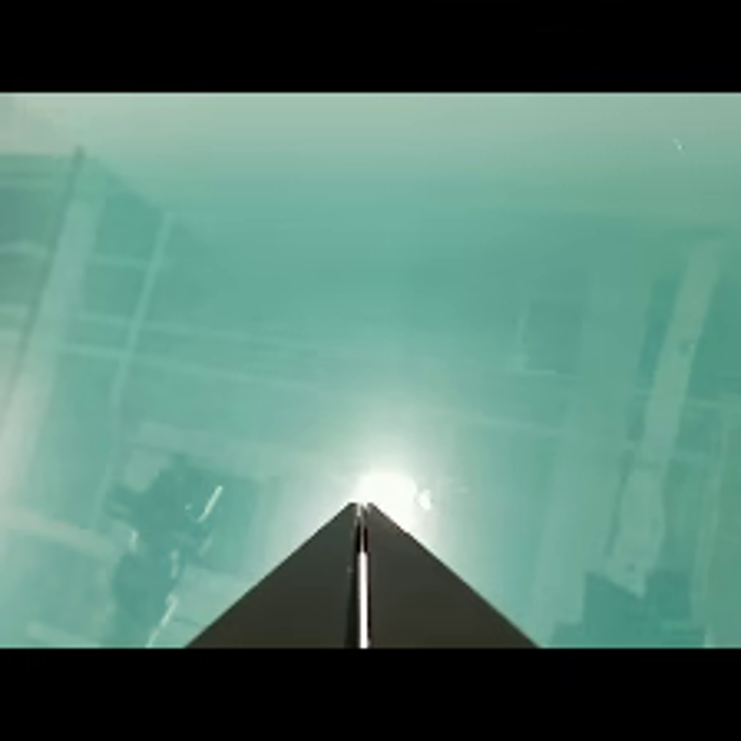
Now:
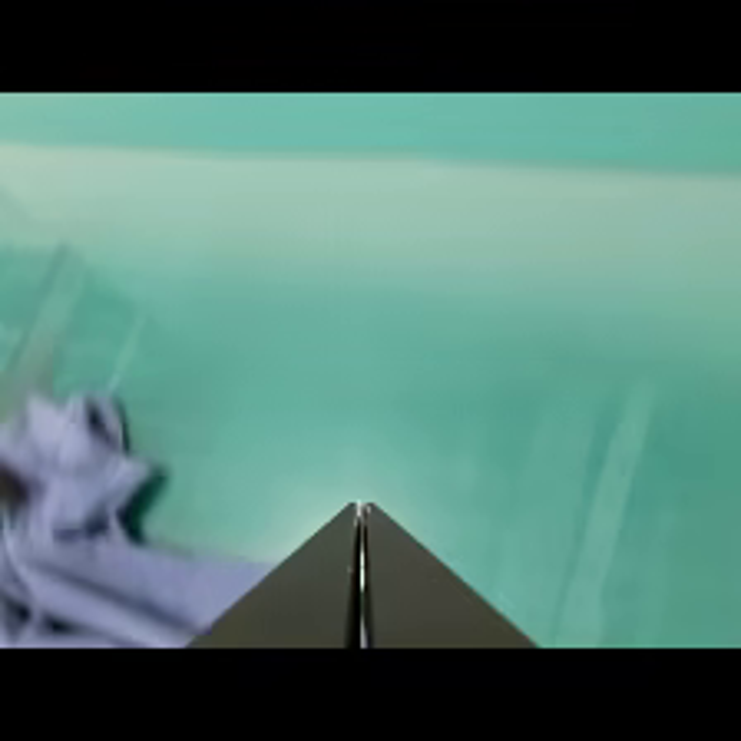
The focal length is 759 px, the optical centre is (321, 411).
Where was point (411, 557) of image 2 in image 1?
on the gripper
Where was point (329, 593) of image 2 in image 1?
on the gripper
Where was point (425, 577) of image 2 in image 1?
on the gripper
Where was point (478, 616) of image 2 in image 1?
on the gripper
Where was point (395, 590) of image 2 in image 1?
on the gripper
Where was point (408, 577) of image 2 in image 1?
on the gripper
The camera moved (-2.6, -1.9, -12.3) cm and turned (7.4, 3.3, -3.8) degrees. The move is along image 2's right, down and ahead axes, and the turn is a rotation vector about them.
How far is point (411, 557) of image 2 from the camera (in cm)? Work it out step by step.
Match in image 1: it moves with the camera, so can't triangulate
Estimated depth ≈ 13.5 cm
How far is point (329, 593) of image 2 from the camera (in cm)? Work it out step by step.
Match in image 1: it moves with the camera, so can't triangulate
Estimated depth ≈ 12.2 cm
